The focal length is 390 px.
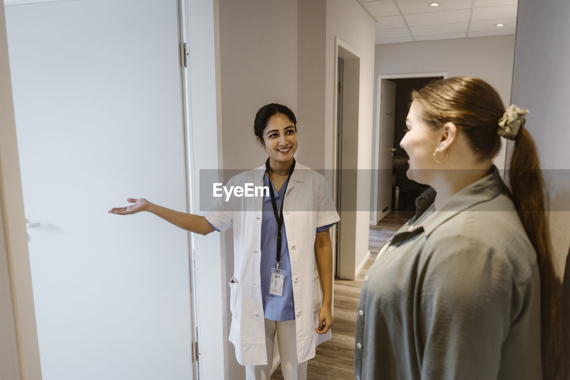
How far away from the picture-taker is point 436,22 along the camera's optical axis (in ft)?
14.6

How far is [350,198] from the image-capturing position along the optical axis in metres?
3.81

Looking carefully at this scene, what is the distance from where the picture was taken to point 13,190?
1.02 metres

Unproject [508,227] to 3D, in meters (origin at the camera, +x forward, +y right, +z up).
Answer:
(0.84, 0.48, -0.08)

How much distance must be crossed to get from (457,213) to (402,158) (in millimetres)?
6701

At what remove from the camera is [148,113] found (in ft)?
5.82

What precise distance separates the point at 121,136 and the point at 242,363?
115cm

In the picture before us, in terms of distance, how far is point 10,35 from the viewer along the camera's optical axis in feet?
5.44

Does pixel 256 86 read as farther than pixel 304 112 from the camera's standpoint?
No

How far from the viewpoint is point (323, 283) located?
1.75 metres

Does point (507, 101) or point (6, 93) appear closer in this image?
point (6, 93)

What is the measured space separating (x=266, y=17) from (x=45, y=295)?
184 centimetres

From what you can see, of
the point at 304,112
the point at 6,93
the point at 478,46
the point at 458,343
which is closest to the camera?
the point at 458,343

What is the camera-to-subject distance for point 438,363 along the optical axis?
0.88 metres

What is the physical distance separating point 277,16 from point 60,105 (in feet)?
4.31

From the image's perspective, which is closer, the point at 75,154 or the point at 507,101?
the point at 75,154

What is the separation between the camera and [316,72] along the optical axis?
2691mm

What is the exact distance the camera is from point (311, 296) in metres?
1.65

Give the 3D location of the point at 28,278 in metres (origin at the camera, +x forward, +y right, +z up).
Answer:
(1.07, -0.71, -0.24)

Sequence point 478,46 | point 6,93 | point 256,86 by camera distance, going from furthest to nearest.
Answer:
1. point 478,46
2. point 256,86
3. point 6,93

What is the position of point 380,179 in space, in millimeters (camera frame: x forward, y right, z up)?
(6137, 1514, 162)

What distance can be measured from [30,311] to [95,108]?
0.99 m

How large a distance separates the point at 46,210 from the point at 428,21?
14.0 feet
